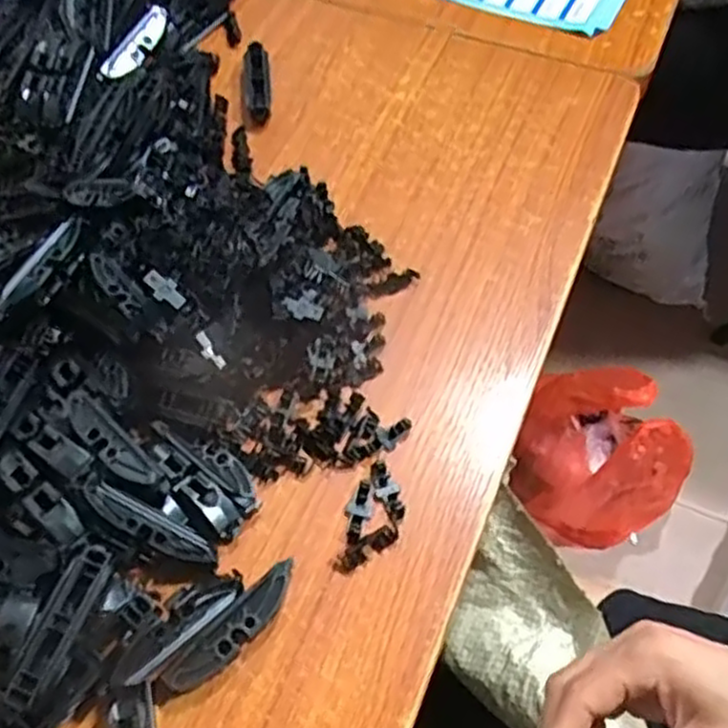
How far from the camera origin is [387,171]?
1.744 feet

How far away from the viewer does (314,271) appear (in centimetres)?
46.8

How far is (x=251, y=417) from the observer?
0.43m

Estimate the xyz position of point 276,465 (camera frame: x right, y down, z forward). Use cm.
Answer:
(-4.9, 5.7, 42.0)

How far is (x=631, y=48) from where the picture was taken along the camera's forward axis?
60.3 centimetres

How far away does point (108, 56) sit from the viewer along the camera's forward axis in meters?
0.58

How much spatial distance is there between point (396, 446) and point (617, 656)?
16.1cm

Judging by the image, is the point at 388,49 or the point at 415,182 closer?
the point at 415,182

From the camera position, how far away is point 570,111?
567 millimetres

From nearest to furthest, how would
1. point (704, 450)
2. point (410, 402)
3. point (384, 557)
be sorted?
point (384, 557), point (410, 402), point (704, 450)

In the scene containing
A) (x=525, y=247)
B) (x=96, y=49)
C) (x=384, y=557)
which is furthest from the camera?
(x=96, y=49)

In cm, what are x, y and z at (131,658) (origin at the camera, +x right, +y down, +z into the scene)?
(-10.8, 13.7, 34.8)

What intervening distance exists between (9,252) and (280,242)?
0.16 m

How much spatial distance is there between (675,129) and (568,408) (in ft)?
1.14

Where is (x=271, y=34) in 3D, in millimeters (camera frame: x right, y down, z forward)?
(-76, -272, 621)

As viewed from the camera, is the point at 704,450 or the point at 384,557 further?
the point at 704,450

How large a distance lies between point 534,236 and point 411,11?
257 mm

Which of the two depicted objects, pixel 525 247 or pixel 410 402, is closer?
pixel 410 402

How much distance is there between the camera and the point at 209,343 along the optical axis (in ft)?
1.38

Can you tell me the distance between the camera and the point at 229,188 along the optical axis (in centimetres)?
50.2

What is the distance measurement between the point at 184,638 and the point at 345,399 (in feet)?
0.51

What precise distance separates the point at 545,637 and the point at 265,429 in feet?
0.77

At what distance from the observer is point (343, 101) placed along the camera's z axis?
1.866ft
